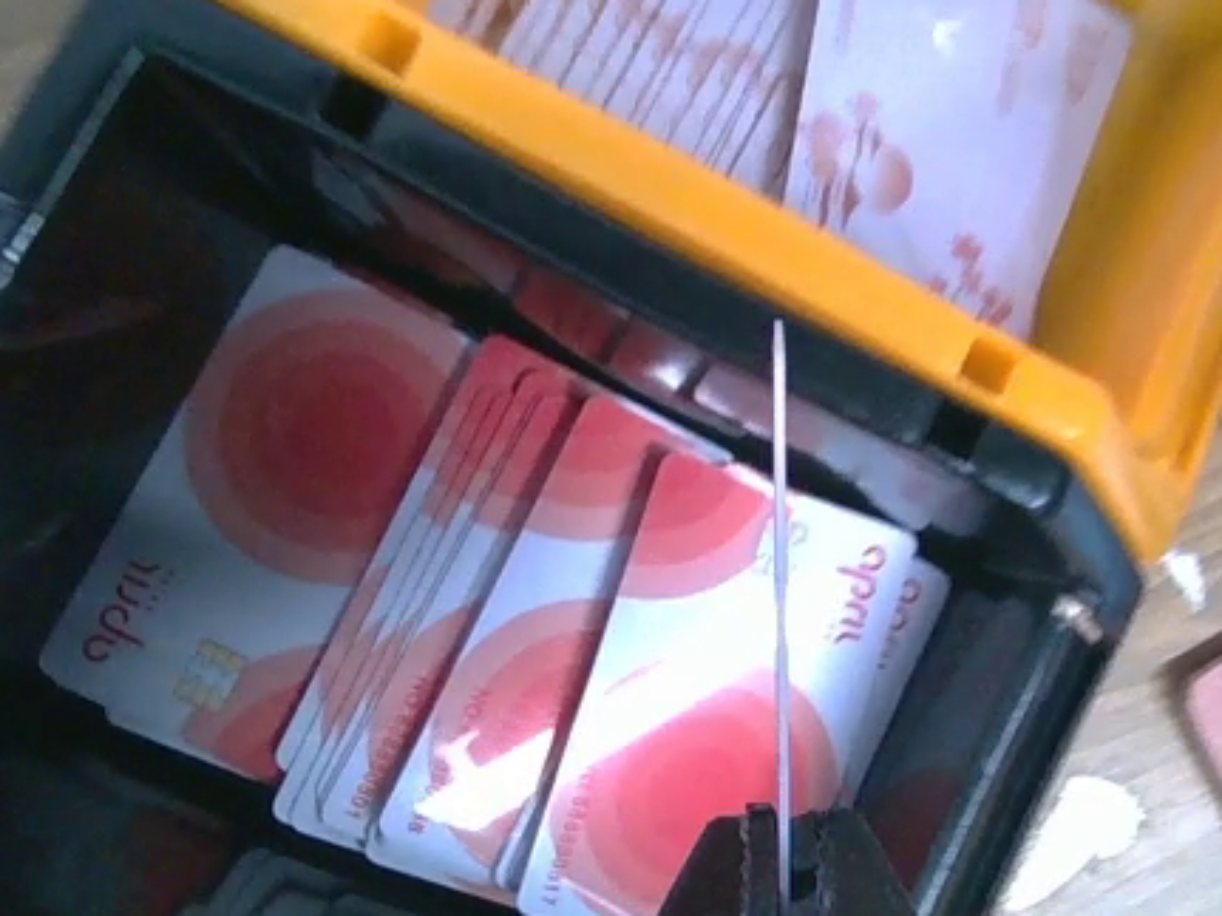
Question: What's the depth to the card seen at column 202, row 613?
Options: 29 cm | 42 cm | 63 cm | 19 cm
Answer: 19 cm

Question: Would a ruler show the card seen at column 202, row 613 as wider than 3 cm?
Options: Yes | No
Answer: Yes

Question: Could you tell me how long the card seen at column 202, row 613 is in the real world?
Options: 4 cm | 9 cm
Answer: 9 cm

